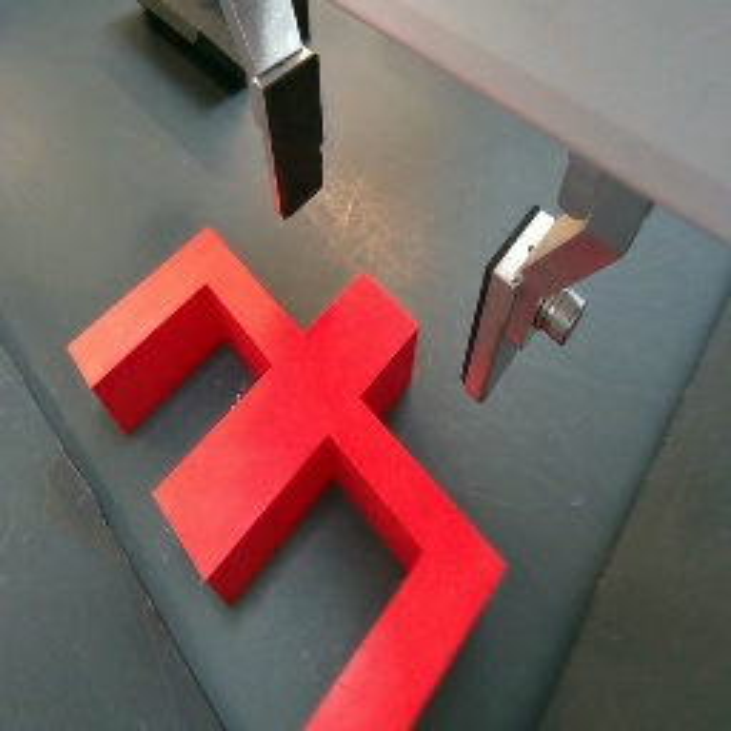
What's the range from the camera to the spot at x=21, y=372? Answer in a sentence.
Seen from the camera, the spot at x=21, y=372 lies at a depth of 7.9 inches.
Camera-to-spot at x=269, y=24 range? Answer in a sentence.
The spot at x=269, y=24 lies at roughly 5.8 inches from the camera.
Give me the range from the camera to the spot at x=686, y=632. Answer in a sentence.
The spot at x=686, y=632 has a depth from the camera of 5.0 inches.
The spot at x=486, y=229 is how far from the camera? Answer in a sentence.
In camera coordinates, the spot at x=486, y=229 has a depth of 9.1 inches.
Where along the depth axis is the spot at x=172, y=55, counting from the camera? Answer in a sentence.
The z-distance from the camera to the spot at x=172, y=55 is 12.0 inches.
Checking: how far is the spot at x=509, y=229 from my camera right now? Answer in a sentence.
The z-distance from the camera to the spot at x=509, y=229 is 9.1 inches.
